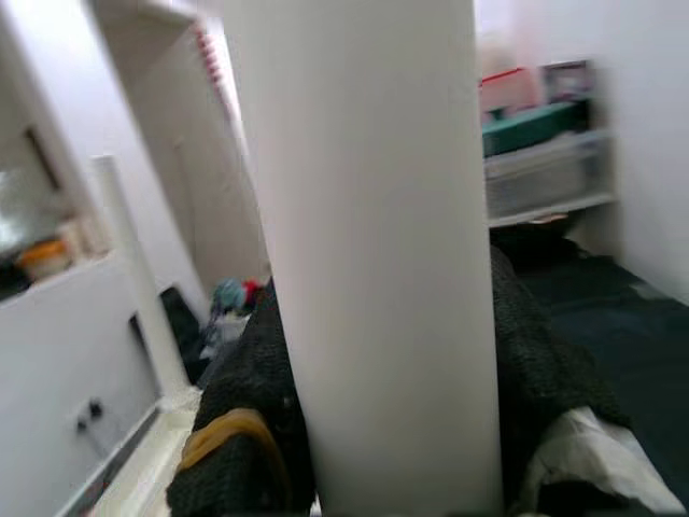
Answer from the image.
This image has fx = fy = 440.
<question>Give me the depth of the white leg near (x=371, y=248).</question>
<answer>roughly 62 millimetres</answer>
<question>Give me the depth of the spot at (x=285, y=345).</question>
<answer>roughly 64 millimetres</answer>
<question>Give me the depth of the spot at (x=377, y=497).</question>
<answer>roughly 60 millimetres</answer>
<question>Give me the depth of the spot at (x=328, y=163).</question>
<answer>roughly 64 millimetres</answer>
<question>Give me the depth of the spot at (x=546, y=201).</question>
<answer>roughly 875 millimetres</answer>
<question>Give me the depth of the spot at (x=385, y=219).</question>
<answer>roughly 64 millimetres</answer>
